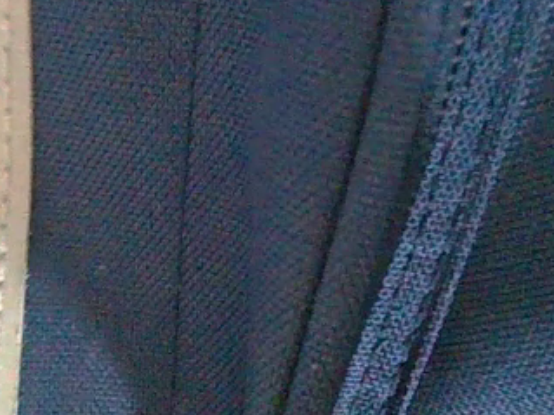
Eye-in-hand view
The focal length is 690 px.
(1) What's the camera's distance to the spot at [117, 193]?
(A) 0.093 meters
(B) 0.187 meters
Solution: (A)
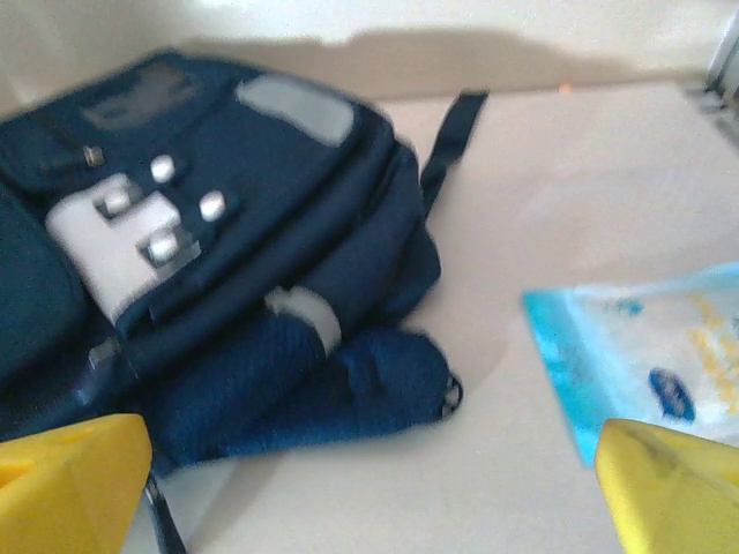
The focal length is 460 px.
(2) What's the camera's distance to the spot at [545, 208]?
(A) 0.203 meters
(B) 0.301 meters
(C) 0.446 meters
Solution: (B)
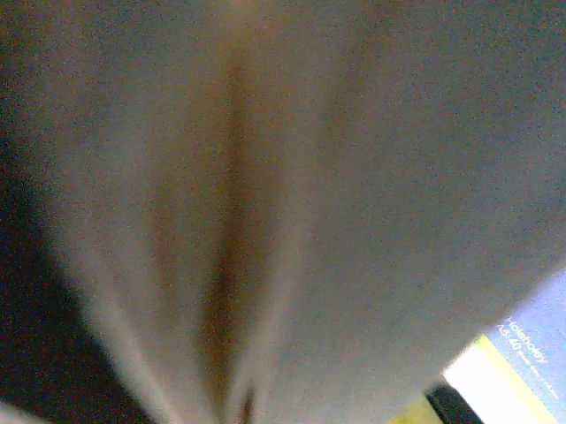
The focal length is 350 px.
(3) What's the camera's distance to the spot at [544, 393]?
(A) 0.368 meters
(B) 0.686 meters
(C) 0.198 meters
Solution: (C)
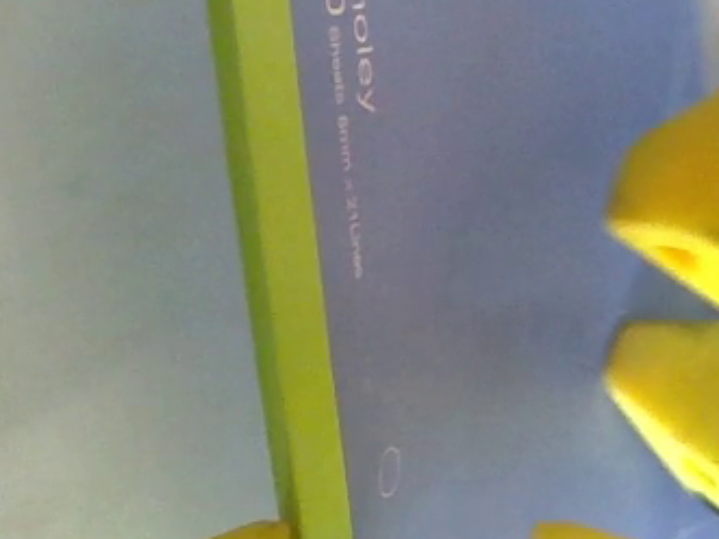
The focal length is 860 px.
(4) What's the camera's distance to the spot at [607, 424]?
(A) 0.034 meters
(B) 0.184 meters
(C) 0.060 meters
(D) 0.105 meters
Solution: (B)
